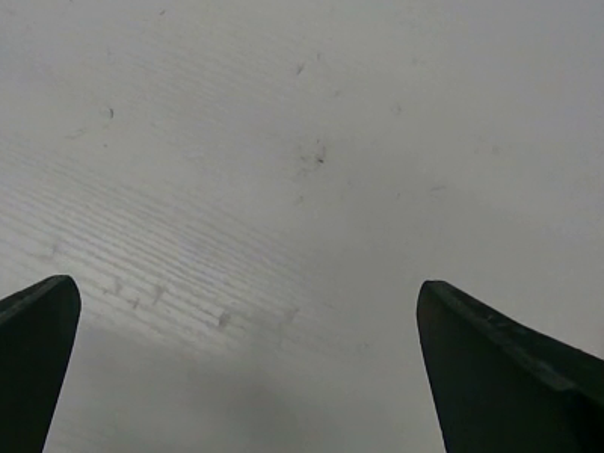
Could you check which is nearer to the camera, the spot at 147,257 or the spot at 592,269?
Answer: the spot at 147,257
Say how far the spot at 147,257 is from the spot at 592,269.
Answer: about 216mm
does the camera sit more than 100mm from the spot at 376,180
Return a boolean.
Answer: true
Where along the depth axis is the spot at 405,400, counting from the camera?
Answer: about 263mm
How far is the spot at 402,240 from where the picture was taken?
Answer: about 276mm
Please estimate how far the spot at 117,284 lies from the spot at 545,29.
Answer: about 256mm
which of the spot at 545,29 and the spot at 117,284 does the camera see from farther away
Answer: the spot at 545,29
